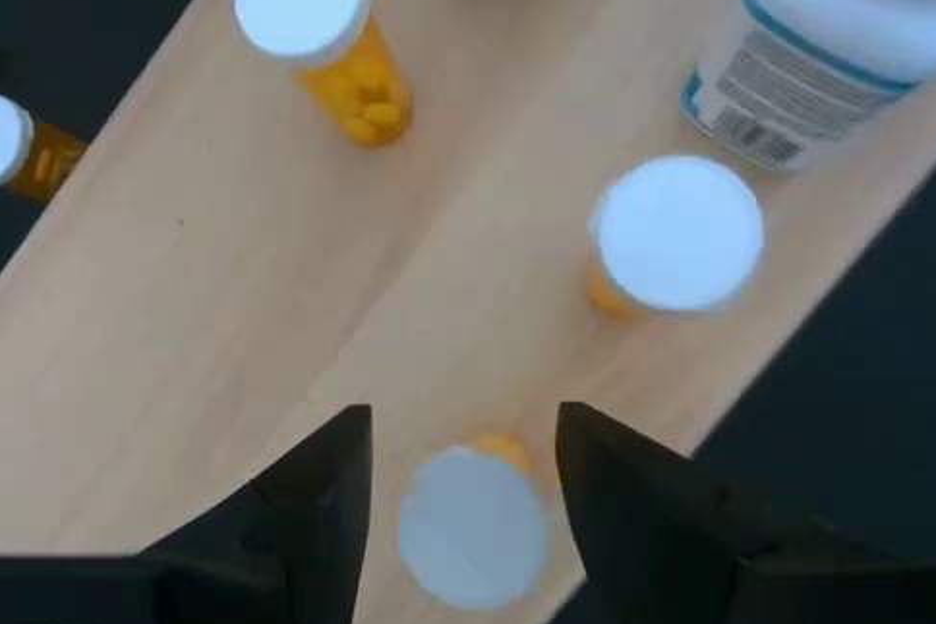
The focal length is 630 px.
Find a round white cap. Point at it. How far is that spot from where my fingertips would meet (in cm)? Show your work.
Where the fingertips would meet: pixel (463, 425), depth ≈ 10.9 cm
Round white cap: pixel (470, 532), depth ≈ 10.7 cm
Forward = object depth - fingertip depth = 10.7 - 10.9 = -0.2 cm
Right of the fingertips ≈ 0.1 cm
Down from the fingertips ≈ 1.8 cm
Straight-line distance = √(forward² + right² + down²) = √((-0.2)² + 0.1² + 1.8²) = 1.8 cm
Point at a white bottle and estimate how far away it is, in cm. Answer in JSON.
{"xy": [840, 35], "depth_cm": 10.1}
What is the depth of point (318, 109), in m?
0.183
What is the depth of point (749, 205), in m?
0.100
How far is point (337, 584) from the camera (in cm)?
7.7
